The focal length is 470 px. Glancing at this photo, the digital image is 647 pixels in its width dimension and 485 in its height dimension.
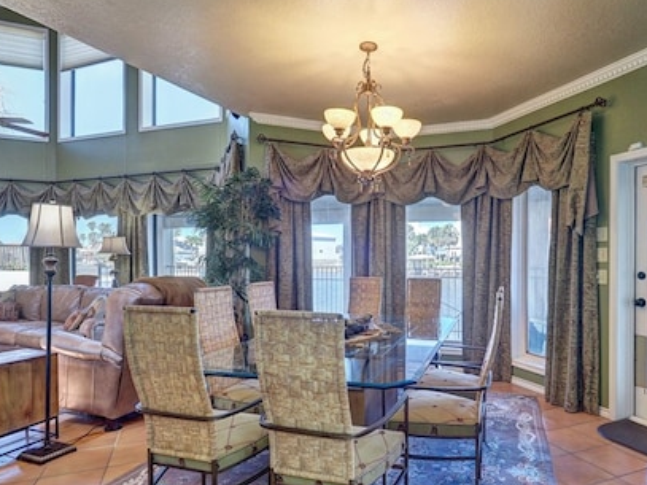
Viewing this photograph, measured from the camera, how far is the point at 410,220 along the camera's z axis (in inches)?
203

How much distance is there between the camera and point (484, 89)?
394 centimetres

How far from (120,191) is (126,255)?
37.1 inches

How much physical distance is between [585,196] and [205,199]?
343 cm

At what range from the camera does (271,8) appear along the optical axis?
2.83 metres

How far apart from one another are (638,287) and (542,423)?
126 cm

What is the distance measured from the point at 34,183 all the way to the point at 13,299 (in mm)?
2162

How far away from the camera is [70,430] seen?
3.68 metres

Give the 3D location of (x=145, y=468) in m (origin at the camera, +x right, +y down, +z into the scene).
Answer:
(-1.06, 1.37, 2.94)

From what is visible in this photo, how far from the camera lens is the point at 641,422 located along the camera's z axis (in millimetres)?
3190

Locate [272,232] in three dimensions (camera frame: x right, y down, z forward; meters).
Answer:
(-0.47, -0.09, 4.79)

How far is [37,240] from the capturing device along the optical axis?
3316 millimetres

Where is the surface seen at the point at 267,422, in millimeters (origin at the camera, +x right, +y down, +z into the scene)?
(-212, 716, 1884)

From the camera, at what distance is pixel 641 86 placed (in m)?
3.19

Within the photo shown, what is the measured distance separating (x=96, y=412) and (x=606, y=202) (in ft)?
13.7

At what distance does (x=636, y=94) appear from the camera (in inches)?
127

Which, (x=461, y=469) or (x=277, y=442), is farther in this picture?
(x=461, y=469)

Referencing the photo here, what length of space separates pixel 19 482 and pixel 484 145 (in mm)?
4357

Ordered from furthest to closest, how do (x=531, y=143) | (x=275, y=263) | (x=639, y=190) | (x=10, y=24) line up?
1. (x=10, y=24)
2. (x=275, y=263)
3. (x=531, y=143)
4. (x=639, y=190)

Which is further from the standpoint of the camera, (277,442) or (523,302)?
(523,302)

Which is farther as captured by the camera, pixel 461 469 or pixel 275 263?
pixel 275 263

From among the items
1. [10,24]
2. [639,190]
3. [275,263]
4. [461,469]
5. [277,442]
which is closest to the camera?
[277,442]

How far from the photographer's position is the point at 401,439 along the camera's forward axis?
2.14 meters
